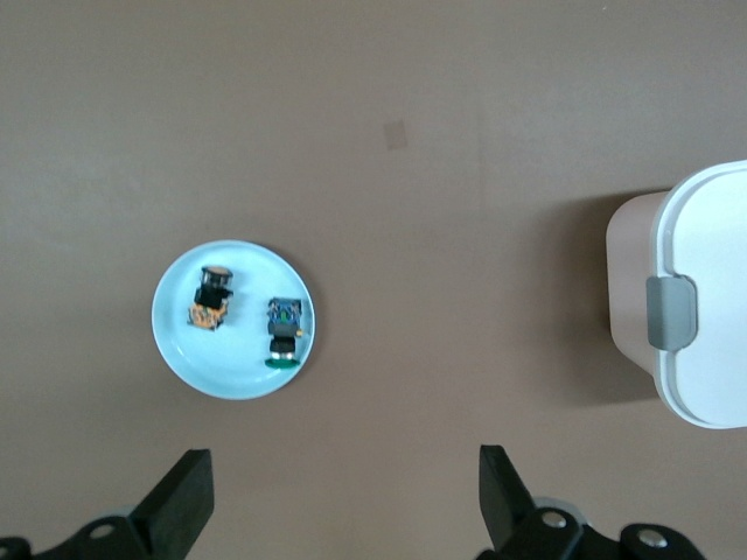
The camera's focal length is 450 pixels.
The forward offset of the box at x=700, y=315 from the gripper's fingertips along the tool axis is 0.224m.
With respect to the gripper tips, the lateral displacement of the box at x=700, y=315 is 0.288m right.
